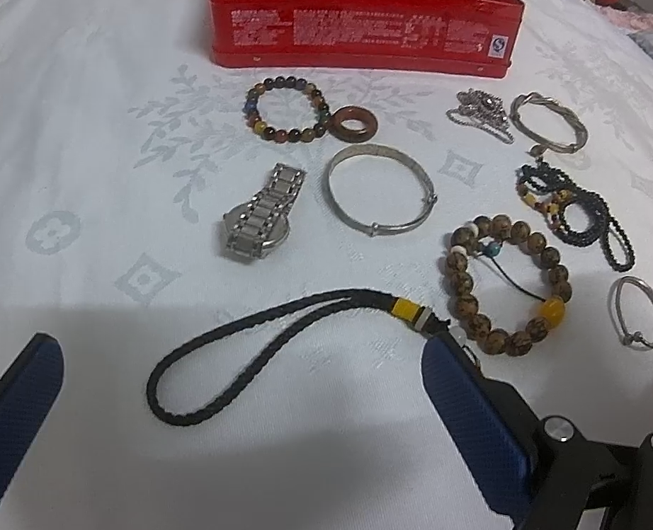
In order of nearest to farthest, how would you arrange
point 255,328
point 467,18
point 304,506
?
point 304,506 < point 255,328 < point 467,18

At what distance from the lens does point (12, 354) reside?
160 millimetres

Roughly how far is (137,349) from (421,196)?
0.542ft

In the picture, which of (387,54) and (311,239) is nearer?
(311,239)

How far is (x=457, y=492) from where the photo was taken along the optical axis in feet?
0.495

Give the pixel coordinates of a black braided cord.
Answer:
(241, 363)

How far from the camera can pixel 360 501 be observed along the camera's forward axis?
0.483ft

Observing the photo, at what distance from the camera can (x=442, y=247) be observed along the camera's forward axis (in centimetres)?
21.8

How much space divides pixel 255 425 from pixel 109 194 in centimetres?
15.0

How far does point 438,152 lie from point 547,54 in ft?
0.788

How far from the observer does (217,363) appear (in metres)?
0.173

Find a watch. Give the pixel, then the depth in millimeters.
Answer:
(263, 213), 204 millimeters

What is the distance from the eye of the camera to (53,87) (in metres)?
0.278

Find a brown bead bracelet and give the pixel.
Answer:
(510, 296)

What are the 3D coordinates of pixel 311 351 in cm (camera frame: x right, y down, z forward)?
(-0.6, 3.6, 18.0)

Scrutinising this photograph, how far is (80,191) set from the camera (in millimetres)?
218

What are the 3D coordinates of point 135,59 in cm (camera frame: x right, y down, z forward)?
(-15.2, -16.8, 30.1)

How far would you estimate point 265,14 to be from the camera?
0.264 metres

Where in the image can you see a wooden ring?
(338, 129)

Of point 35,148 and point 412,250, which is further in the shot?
point 35,148

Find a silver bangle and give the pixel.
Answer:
(381, 192)

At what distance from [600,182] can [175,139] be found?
0.955 feet
